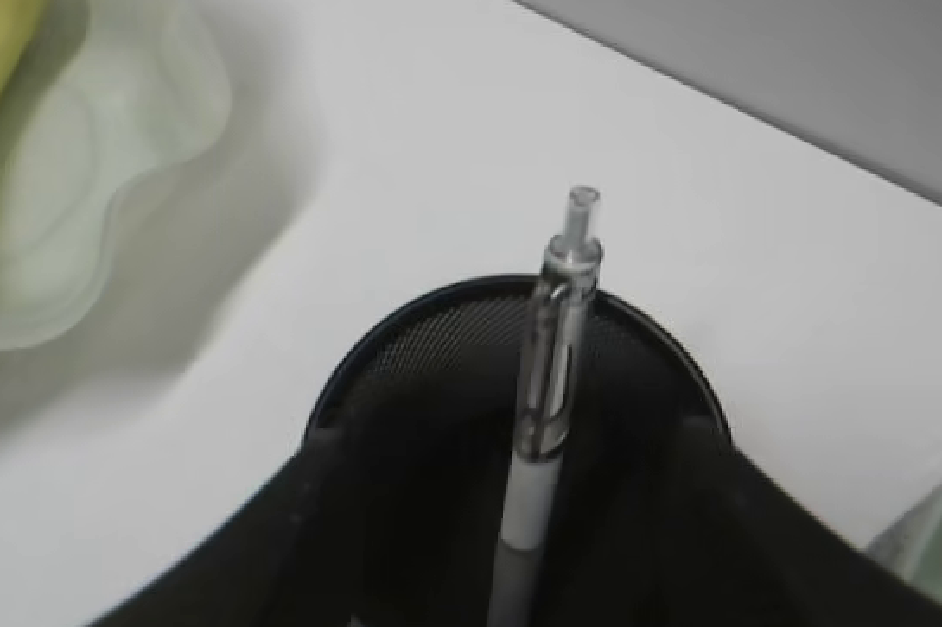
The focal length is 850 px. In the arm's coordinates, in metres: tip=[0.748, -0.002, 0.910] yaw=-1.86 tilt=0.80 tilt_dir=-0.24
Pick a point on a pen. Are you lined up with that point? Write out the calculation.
Pen: at (545, 434)
Going straight down, the gripper lands at: (522, 532)
Offset right in the image ≈ 0.005 m
Offset up in the image ≈ 0.015 m
Image right, in the arm's axes = (cos(yaw), sin(yaw)) = (cos(-1.86), sin(-1.86)) = (-0.285, -0.958)
Image up, in the arm's axes = (-sin(yaw), cos(yaw)) = (0.958, -0.285)
Move = offset right × image right + offset up × image up = 0.005 × (-0.285, -0.958) + 0.015 × (0.958, -0.285) = (0.013, -0.009) m
Goal = tip + move = (0.748, -0.002) + (0.013, -0.009) = (0.761, -0.011) m
Distance to move = √(0.013² + (-0.009)²) = 0.016 m
Lined up (within 0.02 m)? 0.016 < 0.02, so yes
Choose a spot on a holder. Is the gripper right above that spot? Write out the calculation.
Holder: at (353, 396)
Going straight down, the gripper lands at: (522, 532)
Offset right in the image ≈ -0.035 m
Offset up in the image ≈ 0.028 m
Image right, in the arm's axes = (cos(yaw), sin(yaw)) = (cos(-1.86), sin(-1.86)) = (-0.285, -0.958)
Image up, in the arm's axes = (-sin(yaw), cos(yaw)) = (0.958, -0.285)
Move = offset right × image right + offset up × image up = -0.035 × (-0.285, -0.958) + 0.028 × (0.958, -0.285) = (0.037, 0.026) m
Goal = tip + move = (0.748, -0.002) + (0.037, 0.026) = (0.785, 0.024) m
Distance to move = √(0.037² + 0.026²) = 0.045 m
Lined up (within 0.02 m)? 0.045 ≥ 0.02, so no
